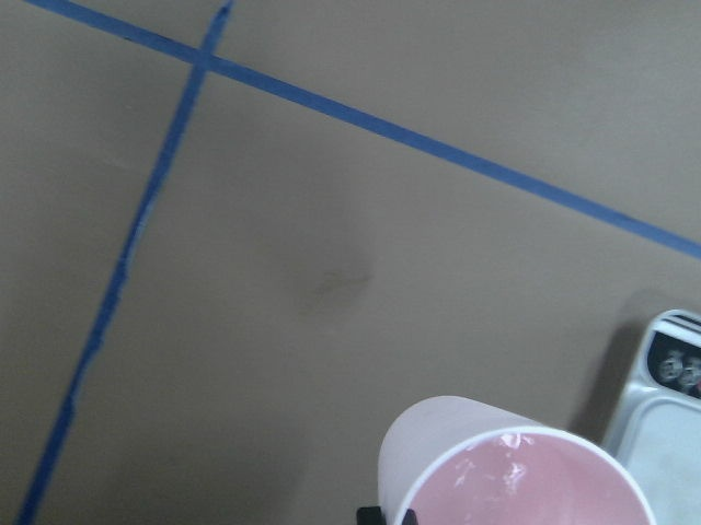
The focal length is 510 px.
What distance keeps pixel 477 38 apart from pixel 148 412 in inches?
12.88

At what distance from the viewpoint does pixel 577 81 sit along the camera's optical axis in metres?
0.346

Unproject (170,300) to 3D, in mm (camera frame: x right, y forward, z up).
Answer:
(-116, 328, -22)

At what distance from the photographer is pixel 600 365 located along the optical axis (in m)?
0.351

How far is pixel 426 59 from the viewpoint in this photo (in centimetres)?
33.7

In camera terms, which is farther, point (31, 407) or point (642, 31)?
point (642, 31)

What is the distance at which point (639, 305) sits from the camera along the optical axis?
1.155 ft

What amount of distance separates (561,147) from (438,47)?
107 mm

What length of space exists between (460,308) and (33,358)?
0.277 metres

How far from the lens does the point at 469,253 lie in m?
0.342

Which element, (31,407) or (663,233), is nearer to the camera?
(31,407)

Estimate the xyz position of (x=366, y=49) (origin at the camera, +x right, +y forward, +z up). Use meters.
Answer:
(0.010, 0.334, 0.142)

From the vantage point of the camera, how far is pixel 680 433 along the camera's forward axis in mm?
330

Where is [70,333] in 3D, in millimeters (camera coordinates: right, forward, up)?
(-178, 324, -43)

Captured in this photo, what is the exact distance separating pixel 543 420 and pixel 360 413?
0.414ft

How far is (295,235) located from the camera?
1.093ft

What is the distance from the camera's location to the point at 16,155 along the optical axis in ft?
1.046

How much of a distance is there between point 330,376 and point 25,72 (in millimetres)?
273

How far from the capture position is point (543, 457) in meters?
0.207

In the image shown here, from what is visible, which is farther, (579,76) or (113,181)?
(579,76)

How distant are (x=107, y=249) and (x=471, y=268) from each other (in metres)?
0.237
